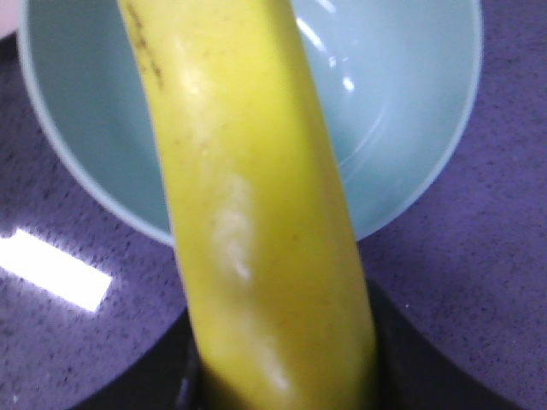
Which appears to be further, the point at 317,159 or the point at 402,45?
the point at 402,45

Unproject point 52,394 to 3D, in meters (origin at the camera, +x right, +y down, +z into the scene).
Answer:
(-0.126, 0.111, 0.237)

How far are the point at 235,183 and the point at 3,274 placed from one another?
22.3 centimetres

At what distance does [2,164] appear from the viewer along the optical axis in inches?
9.48

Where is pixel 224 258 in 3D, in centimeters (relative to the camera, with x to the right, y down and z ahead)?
(-0.9, 1.1, 7.4)

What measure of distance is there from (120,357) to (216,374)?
201 millimetres

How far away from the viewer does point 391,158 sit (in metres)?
0.217

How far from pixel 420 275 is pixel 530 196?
110 mm

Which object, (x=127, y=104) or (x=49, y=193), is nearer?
(x=127, y=104)

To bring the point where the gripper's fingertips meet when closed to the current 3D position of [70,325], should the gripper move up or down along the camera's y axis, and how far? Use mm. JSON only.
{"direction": "down", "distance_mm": 42}

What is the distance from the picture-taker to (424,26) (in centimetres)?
21.5

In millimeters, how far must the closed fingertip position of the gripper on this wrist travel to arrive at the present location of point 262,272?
48

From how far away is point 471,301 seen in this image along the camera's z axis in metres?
0.302

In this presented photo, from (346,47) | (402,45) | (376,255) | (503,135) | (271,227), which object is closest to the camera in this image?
(271,227)

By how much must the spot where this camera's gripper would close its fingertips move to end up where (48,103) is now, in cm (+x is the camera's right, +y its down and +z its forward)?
(-9.0, -6.8, 4.9)

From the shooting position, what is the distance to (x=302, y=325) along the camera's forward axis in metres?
0.072

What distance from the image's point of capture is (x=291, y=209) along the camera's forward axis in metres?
0.075

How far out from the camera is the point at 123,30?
8.76 inches

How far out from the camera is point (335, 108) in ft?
0.848

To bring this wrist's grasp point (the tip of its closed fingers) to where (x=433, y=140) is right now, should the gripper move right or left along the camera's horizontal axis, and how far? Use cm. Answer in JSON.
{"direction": "right", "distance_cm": 7.4}

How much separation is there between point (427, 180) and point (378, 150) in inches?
1.81

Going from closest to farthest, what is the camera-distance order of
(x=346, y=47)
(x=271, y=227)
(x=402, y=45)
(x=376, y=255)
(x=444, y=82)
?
1. (x=271, y=227)
2. (x=444, y=82)
3. (x=402, y=45)
4. (x=346, y=47)
5. (x=376, y=255)

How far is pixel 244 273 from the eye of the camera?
73 millimetres

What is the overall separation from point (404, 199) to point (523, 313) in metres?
0.193

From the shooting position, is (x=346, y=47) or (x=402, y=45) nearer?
(x=402, y=45)

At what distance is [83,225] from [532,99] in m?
0.335

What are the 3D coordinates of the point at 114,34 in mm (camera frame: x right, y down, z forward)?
(-84, -83, 217)
